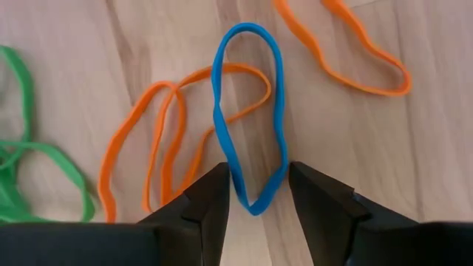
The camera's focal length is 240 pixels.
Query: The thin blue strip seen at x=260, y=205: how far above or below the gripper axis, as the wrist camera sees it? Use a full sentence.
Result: The end-effector-frame vertical offset from the gripper line to the thin blue strip comes out to 0.012 m down.
